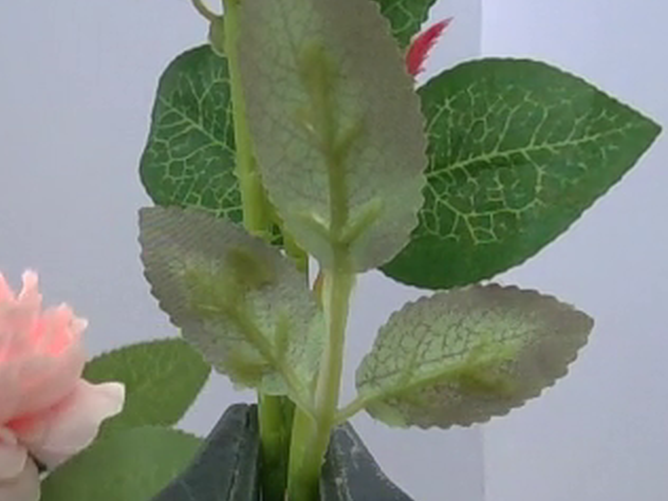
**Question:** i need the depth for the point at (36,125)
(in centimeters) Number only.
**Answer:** 45.3

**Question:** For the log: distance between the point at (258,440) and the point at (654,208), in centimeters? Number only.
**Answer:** 40.2

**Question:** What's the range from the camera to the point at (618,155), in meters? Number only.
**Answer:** 0.111

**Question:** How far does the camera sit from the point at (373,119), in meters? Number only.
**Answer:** 0.102

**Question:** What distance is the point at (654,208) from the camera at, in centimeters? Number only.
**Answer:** 47.0

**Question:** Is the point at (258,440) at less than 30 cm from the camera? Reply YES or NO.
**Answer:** YES

